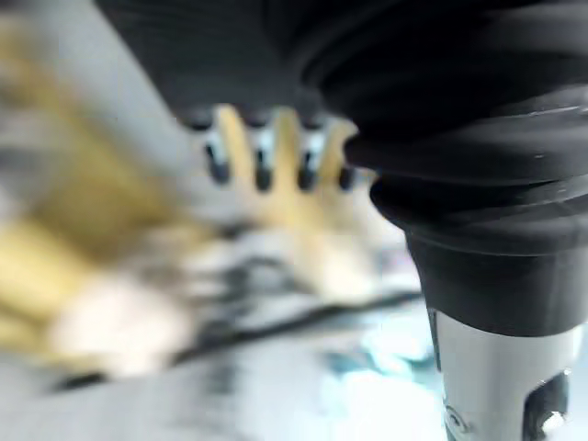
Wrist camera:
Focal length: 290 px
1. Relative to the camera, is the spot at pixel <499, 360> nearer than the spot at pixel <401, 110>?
no
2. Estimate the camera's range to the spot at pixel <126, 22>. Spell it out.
seven centimetres
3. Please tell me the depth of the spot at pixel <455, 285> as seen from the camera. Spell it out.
eight centimetres
